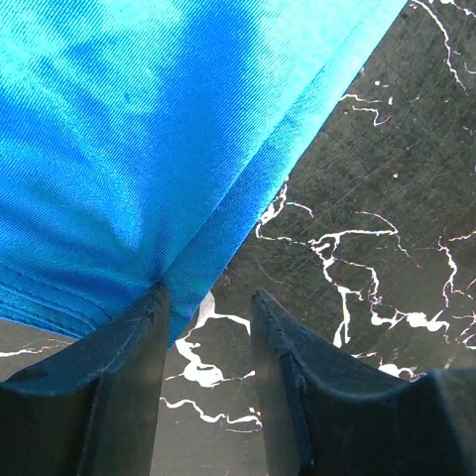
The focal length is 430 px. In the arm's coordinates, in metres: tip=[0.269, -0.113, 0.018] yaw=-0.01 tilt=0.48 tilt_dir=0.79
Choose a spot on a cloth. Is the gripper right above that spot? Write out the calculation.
Cloth: pixel (53, 144)
Going straight down, the gripper lands at: (204, 289)
Offset right in the picture ≈ -0.041 m
Offset up in the picture ≈ 0.058 m
Picture right, in the arm's axes = (cos(yaw), sin(yaw)) = (cos(-0.01), sin(-0.01)) = (1.000, -0.010)
Picture up, in the arm's axes = (-sin(yaw), cos(yaw)) = (0.010, 1.000)
Move = offset right × picture right + offset up × picture up = -0.041 × (1.000, -0.010) + 0.058 × (0.010, 1.000) = (-0.040, 0.058) m
Target = tip + move = (0.269, -0.113) + (-0.040, 0.058) = (0.229, -0.055) m
Length of the move = √((-0.040)² + 0.058²) = 0.070 m
Lined up (within 0.02 m)? 0.070 ≥ 0.02, so no
